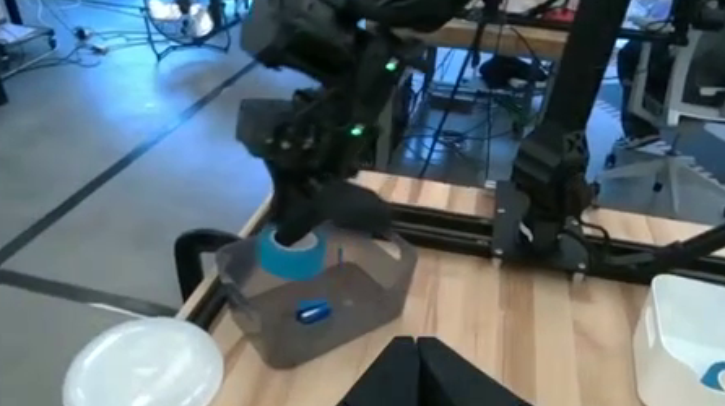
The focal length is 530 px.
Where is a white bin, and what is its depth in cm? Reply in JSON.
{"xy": [720, 335], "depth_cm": 56.8}
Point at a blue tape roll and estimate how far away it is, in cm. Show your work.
Position in the image: (295, 262)
Edges: (259, 252), (324, 257)
Span in the image = √((324 - 259)² + (257 - 252)²) = 65 px
Physical span ≈ 6.3 cm
Depth = focal length × physical span / span in the image = 530 × 6.3 / 65 = 51.4 cm
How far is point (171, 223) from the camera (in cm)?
219.3
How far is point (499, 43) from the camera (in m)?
1.700
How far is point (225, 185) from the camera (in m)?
2.452
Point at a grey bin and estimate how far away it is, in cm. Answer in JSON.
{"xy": [363, 278], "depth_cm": 66.5}
